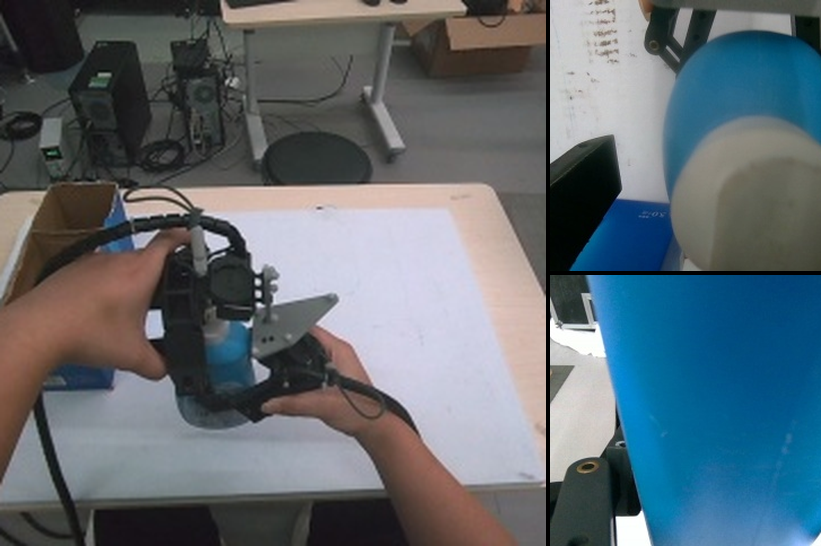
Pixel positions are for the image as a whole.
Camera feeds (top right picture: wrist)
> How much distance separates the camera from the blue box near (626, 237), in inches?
approximately 11.5 inches
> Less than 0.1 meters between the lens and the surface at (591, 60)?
nope
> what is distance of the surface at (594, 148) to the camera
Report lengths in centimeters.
approximately 10.5 centimeters
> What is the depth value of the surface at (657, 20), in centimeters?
approximately 9.6 centimeters
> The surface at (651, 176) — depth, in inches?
approximately 13.8 inches
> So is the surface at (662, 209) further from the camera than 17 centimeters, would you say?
yep
